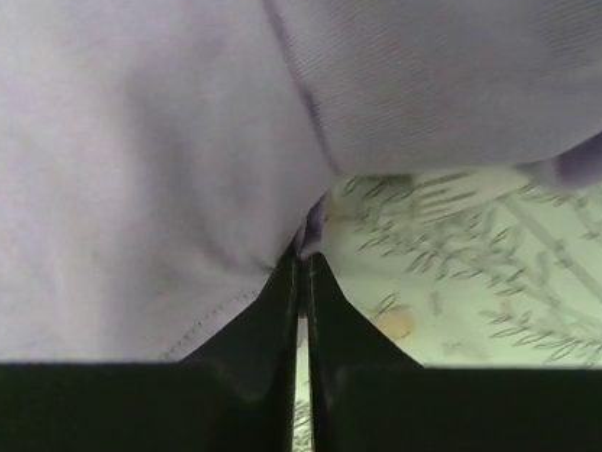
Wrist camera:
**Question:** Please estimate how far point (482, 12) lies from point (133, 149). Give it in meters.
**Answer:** 0.084m

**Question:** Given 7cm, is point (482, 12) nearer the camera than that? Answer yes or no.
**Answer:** no

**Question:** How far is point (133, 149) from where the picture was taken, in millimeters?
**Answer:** 137mm

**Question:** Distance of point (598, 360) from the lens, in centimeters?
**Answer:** 14.6cm

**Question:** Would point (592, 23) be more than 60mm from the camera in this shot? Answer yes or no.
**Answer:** yes

